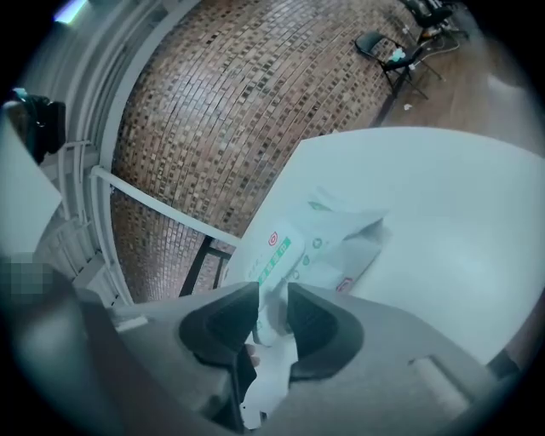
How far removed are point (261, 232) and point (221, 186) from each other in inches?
35.07

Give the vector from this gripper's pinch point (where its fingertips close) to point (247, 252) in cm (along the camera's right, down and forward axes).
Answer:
(-9.3, 7.3, 36.9)

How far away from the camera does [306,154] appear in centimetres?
37.0

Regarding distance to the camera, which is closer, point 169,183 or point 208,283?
point 169,183

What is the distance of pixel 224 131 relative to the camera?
0.91 meters

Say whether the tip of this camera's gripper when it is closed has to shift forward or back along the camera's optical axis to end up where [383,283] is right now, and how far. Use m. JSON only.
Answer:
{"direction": "back", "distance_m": 0.025}

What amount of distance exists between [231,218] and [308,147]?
1081mm

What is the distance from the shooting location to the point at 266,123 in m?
0.93

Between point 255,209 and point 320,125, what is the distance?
3.300ft

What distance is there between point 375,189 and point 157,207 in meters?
1.45

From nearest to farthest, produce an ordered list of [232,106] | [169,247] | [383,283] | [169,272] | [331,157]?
[383,283]
[331,157]
[232,106]
[169,247]
[169,272]

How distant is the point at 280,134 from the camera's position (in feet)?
3.22

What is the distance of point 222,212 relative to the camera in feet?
4.07

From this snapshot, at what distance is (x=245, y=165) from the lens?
1.07m

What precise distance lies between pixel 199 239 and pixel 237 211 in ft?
1.90

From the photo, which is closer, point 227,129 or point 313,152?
point 313,152

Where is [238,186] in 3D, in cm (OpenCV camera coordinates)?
(-32.2, -29.8, 114.6)

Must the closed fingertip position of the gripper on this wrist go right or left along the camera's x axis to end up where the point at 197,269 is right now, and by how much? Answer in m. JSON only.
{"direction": "left", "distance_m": 0.619}

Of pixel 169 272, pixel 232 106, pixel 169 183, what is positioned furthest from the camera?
pixel 169 272

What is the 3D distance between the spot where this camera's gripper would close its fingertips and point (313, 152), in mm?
350

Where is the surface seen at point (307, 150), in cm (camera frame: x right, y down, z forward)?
(10.8, -22.0, 37.5)

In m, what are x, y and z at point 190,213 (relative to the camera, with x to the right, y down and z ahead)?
(-0.857, -0.061, 1.190)

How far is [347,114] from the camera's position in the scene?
0.93m

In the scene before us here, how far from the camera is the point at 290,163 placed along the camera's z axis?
0.46 meters

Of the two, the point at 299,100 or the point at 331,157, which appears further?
the point at 299,100

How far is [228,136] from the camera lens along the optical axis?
3.066 feet

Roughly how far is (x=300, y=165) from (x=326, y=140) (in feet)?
0.36
